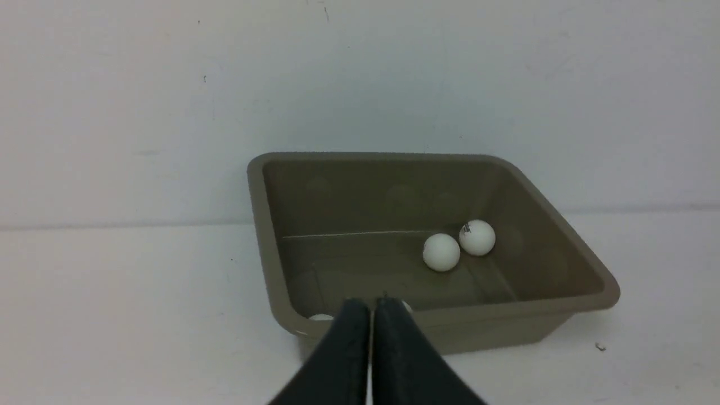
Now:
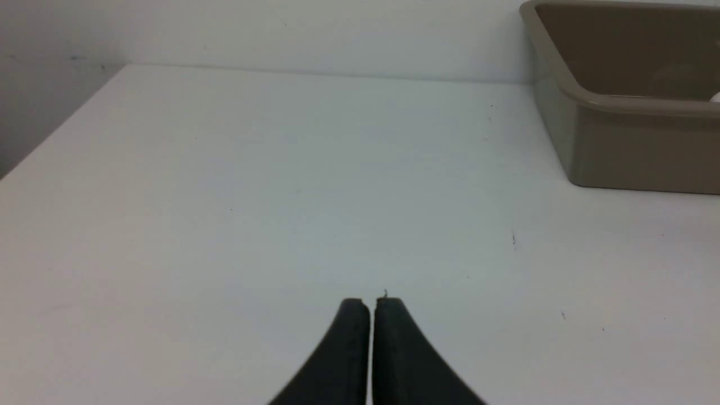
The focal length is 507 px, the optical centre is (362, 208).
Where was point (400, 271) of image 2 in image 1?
out of view
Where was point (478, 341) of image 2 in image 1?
out of view
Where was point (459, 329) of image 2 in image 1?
out of view
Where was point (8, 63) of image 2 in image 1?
out of view
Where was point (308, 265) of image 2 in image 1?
out of view
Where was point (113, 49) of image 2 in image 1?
out of view
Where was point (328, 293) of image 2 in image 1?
out of view
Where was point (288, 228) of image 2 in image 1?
out of view
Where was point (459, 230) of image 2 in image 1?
out of view
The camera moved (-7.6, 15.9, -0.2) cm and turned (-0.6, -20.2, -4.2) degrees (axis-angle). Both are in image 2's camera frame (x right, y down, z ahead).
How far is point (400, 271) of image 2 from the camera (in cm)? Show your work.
Match in image 1: out of view, so can't triangulate
Depth ≈ 33.3 cm
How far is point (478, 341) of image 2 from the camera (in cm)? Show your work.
Match in image 1: out of view, so can't triangulate
Depth ≈ 29.4 cm
